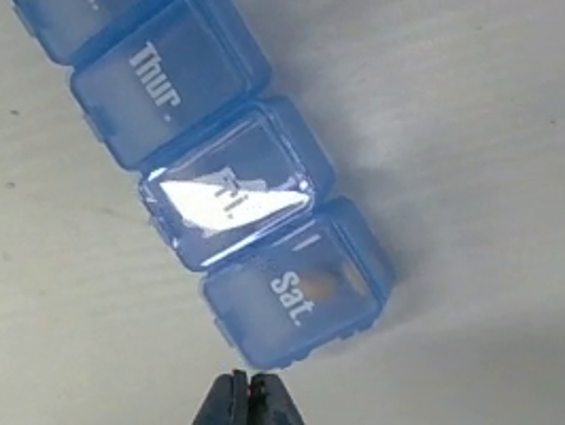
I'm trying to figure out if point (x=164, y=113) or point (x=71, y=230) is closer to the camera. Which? point (x=164, y=113)
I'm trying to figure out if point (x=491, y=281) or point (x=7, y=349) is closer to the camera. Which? point (x=491, y=281)
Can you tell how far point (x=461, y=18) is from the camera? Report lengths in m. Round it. 0.19m
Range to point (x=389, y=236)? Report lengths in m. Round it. 0.21m
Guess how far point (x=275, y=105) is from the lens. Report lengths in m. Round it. 0.19m
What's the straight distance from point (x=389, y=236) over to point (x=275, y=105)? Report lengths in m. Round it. 0.04m
